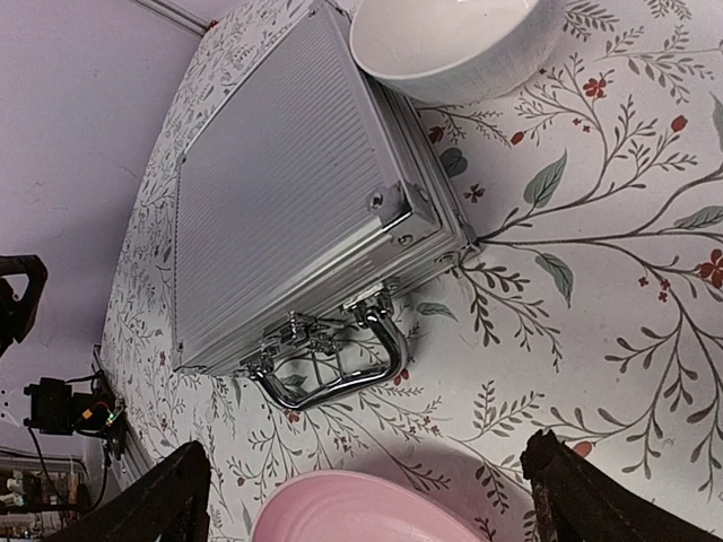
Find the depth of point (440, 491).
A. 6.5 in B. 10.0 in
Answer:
A
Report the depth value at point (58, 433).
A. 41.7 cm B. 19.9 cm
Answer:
A
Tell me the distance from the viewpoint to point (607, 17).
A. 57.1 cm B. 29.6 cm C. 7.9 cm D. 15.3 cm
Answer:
D
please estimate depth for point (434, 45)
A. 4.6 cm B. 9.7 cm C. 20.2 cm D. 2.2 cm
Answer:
C
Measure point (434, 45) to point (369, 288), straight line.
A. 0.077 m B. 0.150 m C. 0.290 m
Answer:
B
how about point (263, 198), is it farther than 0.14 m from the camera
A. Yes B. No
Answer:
A
